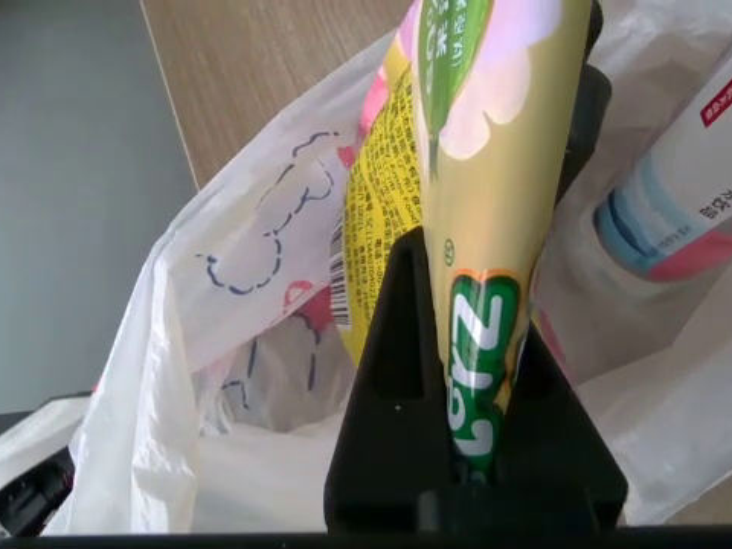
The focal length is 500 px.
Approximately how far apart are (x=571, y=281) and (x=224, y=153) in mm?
196

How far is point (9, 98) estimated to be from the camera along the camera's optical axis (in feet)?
3.710

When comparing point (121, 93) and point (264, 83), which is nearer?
point (264, 83)

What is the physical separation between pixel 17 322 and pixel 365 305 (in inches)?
42.30

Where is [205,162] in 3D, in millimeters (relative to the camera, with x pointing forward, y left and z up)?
(283, 91, 63)

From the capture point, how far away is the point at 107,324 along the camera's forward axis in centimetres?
95.7

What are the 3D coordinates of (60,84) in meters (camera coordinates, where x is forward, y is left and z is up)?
(1.124, 0.679, 0.423)

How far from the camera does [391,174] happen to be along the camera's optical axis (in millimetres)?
118

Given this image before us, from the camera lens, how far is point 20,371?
0.945 meters

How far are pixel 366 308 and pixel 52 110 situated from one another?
1.248m

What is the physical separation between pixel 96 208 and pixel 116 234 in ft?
0.254

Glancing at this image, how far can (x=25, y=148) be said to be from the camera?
42.82 inches

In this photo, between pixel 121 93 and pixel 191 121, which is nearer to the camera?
pixel 191 121

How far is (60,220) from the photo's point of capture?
1.029 metres

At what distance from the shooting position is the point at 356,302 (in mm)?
136

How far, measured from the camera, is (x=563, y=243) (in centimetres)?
22.7

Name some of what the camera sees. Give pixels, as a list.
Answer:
- packet (479, 183)
- bag (212, 382)
